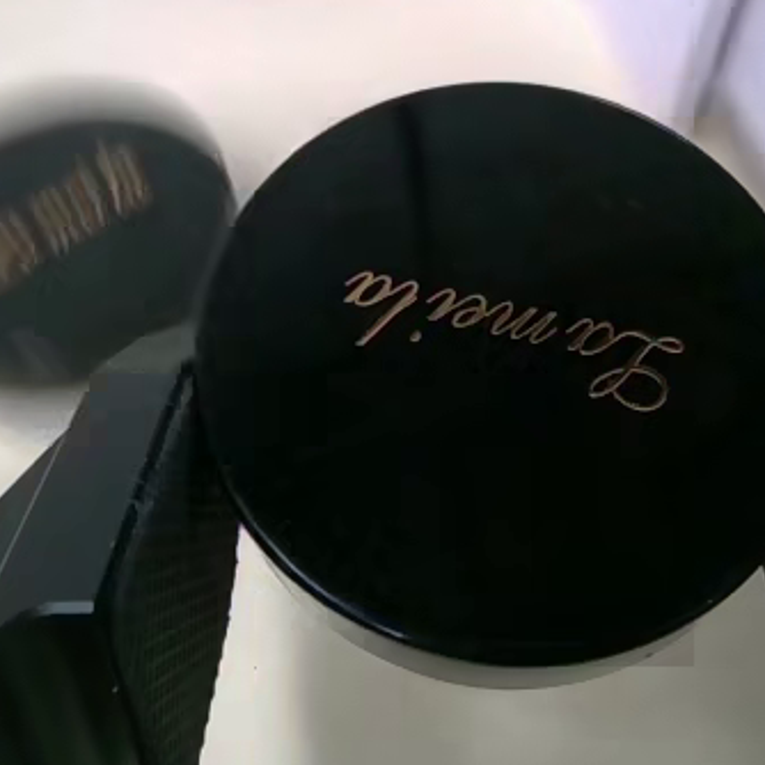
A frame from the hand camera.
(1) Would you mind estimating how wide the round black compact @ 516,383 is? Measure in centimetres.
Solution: 5.0
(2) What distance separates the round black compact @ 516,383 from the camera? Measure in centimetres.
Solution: 7.2
